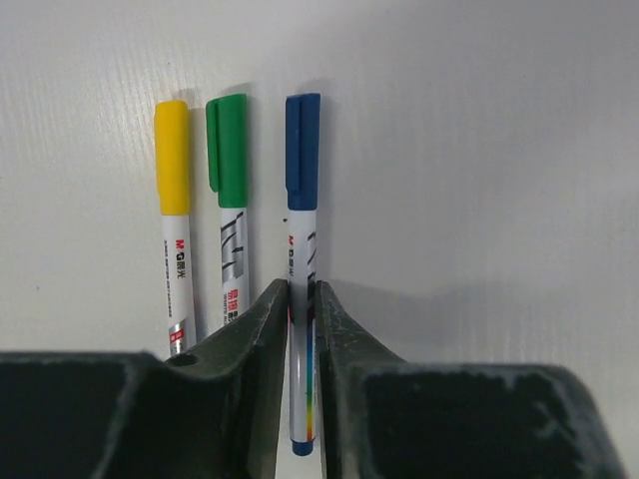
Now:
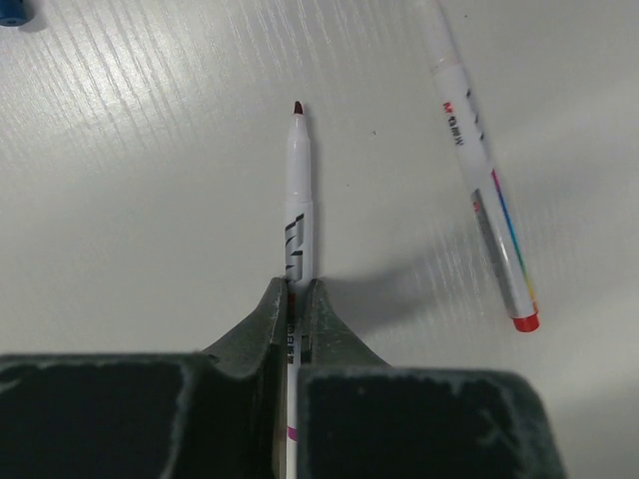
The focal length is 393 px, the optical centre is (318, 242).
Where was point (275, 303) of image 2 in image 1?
on the gripper
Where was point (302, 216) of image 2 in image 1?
moved
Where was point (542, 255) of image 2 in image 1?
out of view
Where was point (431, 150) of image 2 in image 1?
out of view
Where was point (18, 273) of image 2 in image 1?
out of view
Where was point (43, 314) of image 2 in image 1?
out of view
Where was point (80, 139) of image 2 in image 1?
out of view
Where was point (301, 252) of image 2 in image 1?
moved
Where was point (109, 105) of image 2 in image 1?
out of view
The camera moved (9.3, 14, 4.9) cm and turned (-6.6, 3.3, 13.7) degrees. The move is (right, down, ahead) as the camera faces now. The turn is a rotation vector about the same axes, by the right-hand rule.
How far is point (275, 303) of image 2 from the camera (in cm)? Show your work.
In image 1: it moves with the camera, so can't triangulate
Depth: about 11.4 cm
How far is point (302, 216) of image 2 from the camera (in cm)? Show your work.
In image 1: it moved, so can't triangulate
Depth: about 13.6 cm
